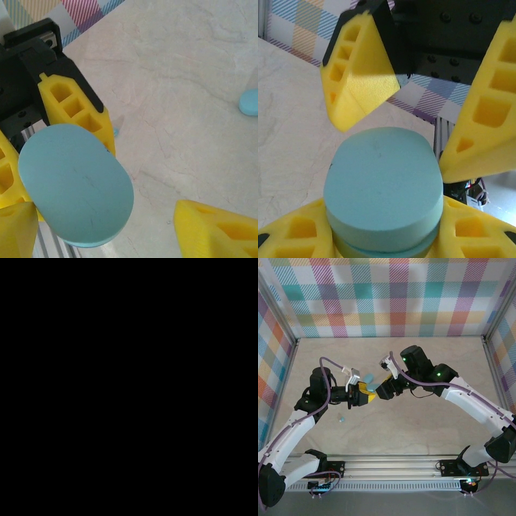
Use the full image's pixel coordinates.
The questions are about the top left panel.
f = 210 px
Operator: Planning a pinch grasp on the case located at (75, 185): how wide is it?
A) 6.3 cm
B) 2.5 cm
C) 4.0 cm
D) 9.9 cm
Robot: C) 4.0 cm
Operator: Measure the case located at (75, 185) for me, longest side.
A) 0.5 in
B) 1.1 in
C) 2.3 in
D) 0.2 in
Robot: C) 2.3 in
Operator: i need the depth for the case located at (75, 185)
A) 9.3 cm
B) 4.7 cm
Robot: A) 9.3 cm
